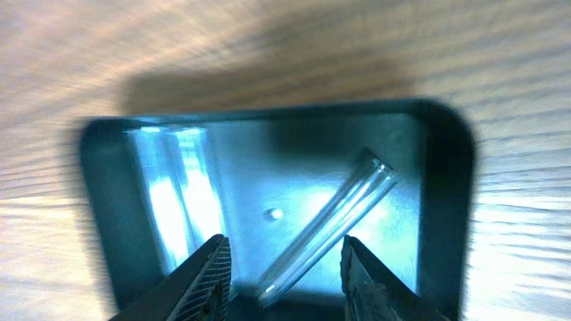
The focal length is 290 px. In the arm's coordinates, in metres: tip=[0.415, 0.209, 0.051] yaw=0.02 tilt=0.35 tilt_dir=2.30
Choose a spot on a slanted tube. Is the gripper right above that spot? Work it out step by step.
Slanted tube: pixel (332, 221)
Going straight down, the gripper lands at: (315, 190)
Error right in the image ≈ 0.011 m
Error up in the image ≈ -0.018 m
Image right, in the arm's axes = (cos(yaw), sin(yaw)) = (cos(0.02), sin(0.02)) = (1.000, 0.020)
Image up, in the arm's axes = (-sin(yaw), cos(yaw)) = (-0.020, 1.000)
Move = error right × image right + error up × image up = 0.011 × (1.000, 0.020) + (-0.018) × (-0.020, 1.000) = (0.011, -0.018) m
Goal = tip + move = (0.415, 0.209) + (0.011, -0.018) = (0.426, 0.191) m
Distance to move = √(0.011² + (-0.018)²) = 0.021 m
Lined up (within 0.02 m)? 0.021 ≥ 0.02, so no
